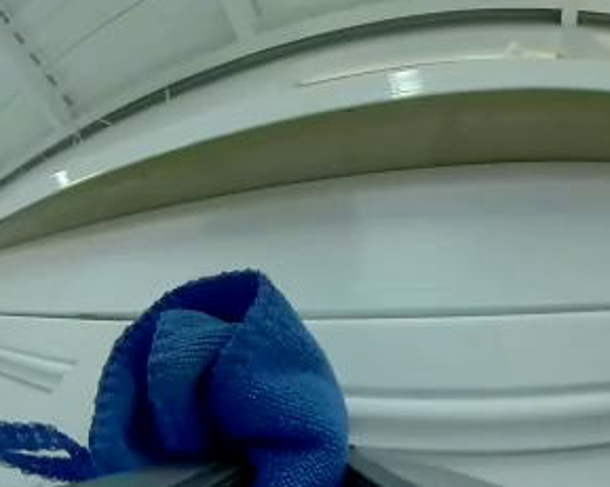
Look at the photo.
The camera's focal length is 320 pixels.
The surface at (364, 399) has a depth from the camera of 10 cm.
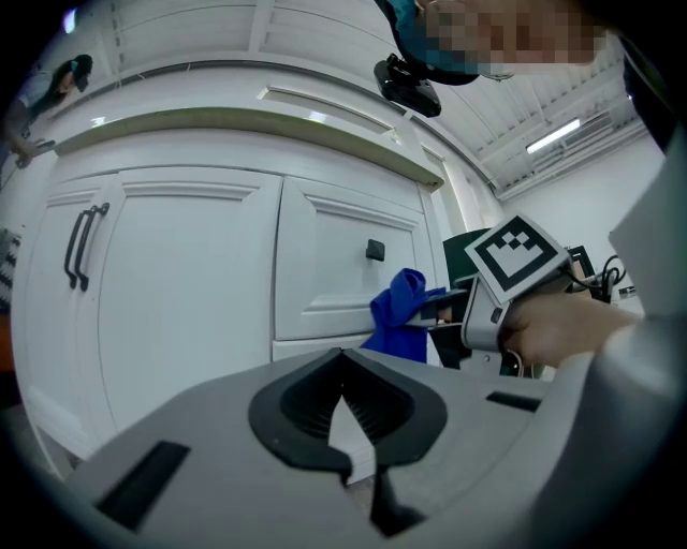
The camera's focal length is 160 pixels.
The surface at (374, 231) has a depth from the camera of 26 cm.
